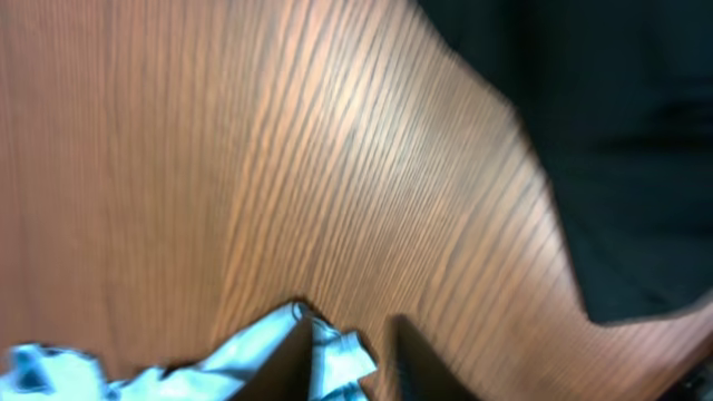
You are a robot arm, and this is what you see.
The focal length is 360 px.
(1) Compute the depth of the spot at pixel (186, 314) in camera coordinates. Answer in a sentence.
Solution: The spot at pixel (186, 314) lies at roughly 13.8 inches from the camera.
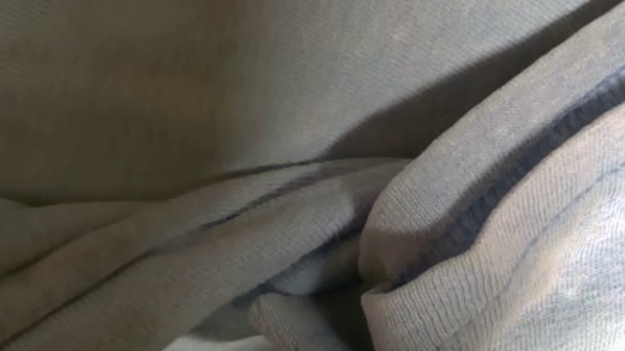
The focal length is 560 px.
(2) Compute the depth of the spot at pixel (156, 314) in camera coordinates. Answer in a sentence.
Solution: The spot at pixel (156, 314) lies at roughly 3.8 inches from the camera.
